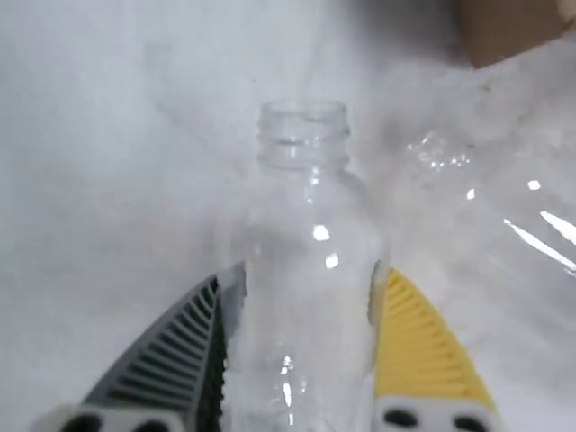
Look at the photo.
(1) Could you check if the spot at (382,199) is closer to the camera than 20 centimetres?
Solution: Yes.
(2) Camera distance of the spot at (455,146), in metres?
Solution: 0.143 metres.
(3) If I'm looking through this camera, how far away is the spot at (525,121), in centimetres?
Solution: 14.0 centimetres.
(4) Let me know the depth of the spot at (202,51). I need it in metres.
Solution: 0.146 metres.
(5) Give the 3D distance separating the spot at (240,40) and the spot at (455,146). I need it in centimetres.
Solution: 8.4 centimetres.
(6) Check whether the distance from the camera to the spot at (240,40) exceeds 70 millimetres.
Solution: Yes.
